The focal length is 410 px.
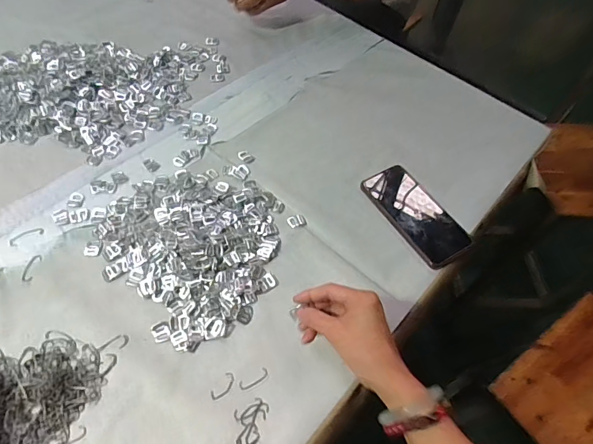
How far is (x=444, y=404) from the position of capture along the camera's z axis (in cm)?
35.2

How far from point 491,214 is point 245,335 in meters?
0.399

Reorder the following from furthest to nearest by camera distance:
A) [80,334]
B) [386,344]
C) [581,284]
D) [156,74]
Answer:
[581,284] > [156,74] > [80,334] > [386,344]

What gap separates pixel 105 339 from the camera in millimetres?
461

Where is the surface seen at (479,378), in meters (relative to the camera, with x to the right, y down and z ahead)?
(0.559, 0.476, 1.238)

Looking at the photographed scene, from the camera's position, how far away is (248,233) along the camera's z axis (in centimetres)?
54.6

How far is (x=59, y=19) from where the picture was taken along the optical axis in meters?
0.804

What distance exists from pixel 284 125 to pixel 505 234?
1.022 m

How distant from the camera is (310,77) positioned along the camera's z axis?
0.744m

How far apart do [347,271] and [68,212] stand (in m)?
0.386

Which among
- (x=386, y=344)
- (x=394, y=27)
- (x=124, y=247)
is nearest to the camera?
(x=386, y=344)

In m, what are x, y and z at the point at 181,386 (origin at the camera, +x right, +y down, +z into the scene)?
(-0.125, 0.178, 0.440)

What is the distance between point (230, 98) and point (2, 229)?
0.390 meters

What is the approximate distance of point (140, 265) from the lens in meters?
0.512

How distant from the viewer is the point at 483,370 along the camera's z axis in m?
1.233

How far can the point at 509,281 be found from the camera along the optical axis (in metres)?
1.381

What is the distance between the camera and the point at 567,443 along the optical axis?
60.2 cm

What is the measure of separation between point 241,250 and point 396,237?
21.5 centimetres

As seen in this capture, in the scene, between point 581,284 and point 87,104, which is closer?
point 87,104

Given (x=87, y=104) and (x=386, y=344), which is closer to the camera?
(x=386, y=344)

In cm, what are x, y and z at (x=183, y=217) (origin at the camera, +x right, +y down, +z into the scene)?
(-15.2, -0.6, 54.6)

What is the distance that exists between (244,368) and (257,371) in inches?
0.57
